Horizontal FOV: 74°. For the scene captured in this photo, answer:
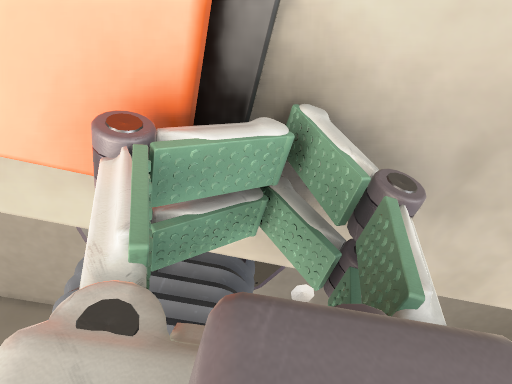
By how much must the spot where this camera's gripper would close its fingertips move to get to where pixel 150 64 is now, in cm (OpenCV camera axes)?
(-3.2, -2.6, -4.0)

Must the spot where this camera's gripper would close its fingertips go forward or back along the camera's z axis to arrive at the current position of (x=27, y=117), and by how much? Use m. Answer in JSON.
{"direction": "back", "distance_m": 0.029}

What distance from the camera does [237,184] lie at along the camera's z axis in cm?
10.8

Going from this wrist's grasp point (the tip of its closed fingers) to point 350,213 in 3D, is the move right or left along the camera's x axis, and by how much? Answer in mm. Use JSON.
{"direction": "right", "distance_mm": 28}

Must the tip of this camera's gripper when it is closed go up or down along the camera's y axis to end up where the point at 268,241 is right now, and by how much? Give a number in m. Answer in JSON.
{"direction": "down", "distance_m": 0.036}

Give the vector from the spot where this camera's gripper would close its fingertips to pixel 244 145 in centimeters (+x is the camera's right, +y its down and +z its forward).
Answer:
(-0.6, -0.4, -3.6)

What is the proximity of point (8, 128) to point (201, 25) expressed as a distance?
71 mm

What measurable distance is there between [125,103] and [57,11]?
0.027m

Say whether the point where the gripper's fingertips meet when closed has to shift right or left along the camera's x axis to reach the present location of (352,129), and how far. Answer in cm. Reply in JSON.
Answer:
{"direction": "right", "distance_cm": 3.7}

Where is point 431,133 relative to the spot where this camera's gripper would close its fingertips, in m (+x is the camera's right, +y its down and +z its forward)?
(0.069, -0.014, 0.003)

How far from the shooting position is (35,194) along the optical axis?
0.540 feet

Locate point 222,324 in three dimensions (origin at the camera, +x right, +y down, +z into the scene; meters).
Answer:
(-0.003, 0.011, 0.028)

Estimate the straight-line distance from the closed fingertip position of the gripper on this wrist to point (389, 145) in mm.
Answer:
55

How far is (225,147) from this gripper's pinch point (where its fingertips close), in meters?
0.041

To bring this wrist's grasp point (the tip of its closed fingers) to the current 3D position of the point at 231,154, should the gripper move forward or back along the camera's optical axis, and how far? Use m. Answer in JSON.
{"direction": "back", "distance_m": 0.037}

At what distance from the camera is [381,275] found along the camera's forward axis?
80 millimetres

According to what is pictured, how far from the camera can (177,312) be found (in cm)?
49.1

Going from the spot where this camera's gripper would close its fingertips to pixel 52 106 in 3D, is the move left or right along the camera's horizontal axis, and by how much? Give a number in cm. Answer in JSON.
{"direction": "left", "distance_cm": 6.4}

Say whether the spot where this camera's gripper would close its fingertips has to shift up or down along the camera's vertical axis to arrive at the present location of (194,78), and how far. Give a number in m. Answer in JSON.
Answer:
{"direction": "up", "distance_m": 0.023}

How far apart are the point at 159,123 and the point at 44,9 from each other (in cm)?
4.0
